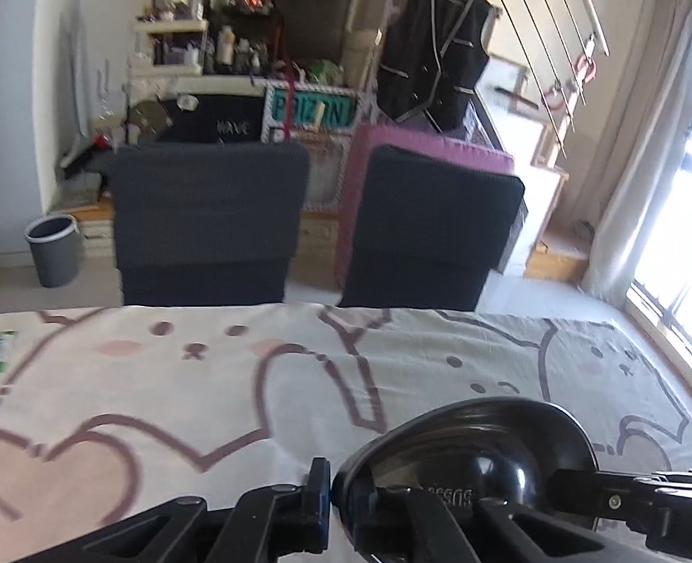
In this image, the depth of the round steel bowl at (x=485, y=444) is roughly 0.16 m.
The tablecloth at (x=168, y=385) sits 0.40 m from the camera.
Of the spot at (x=566, y=219) and the spot at (x=361, y=336), the one with the larger depth is the spot at (x=566, y=219).
The Euclidean distance from the round steel bowl at (x=485, y=444) to the tablecloth at (x=168, y=385) measures 0.33 m.
Along the camera's viewing axis, the spot at (x=65, y=457) is 0.30 m out.
The spot at (x=307, y=231) sits 2.10 m from the camera.
